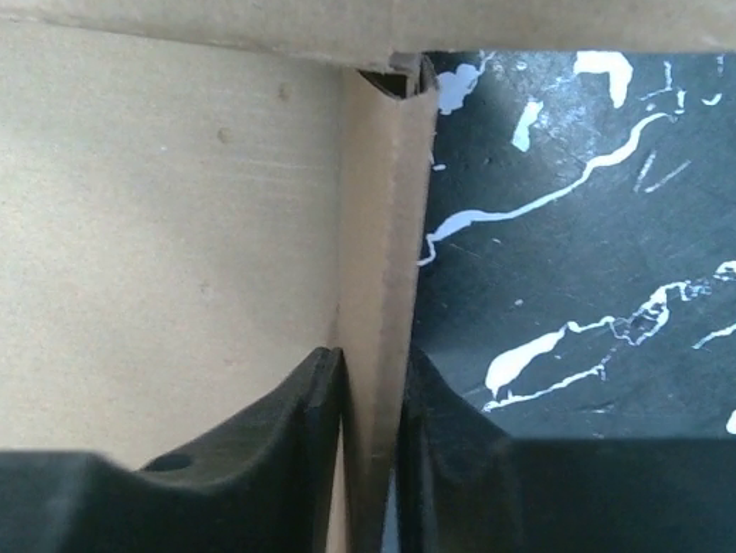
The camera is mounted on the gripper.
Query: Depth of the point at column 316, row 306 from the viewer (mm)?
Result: 146 millimeters.
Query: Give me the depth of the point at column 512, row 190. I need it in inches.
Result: 5.3 inches.
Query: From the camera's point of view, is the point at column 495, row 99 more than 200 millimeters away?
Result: No.
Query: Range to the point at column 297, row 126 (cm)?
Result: 12.5 centimeters.
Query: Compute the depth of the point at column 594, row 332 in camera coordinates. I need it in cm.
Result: 14.8 centimeters.
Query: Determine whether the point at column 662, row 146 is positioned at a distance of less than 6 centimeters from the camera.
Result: No.
